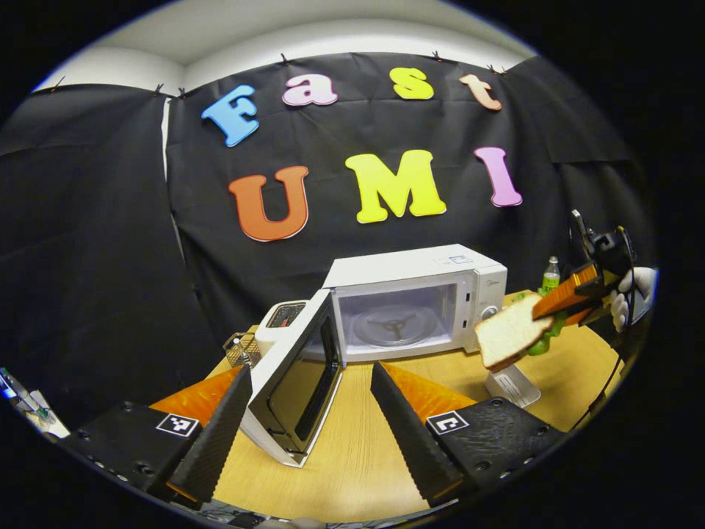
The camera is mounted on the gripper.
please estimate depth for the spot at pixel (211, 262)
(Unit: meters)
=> 0.774m
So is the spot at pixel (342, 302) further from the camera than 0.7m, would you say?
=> no
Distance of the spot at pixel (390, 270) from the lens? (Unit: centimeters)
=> 53.2cm
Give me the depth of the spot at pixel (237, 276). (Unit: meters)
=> 0.797m
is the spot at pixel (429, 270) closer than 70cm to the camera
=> yes
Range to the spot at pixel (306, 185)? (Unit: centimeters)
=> 78.8cm
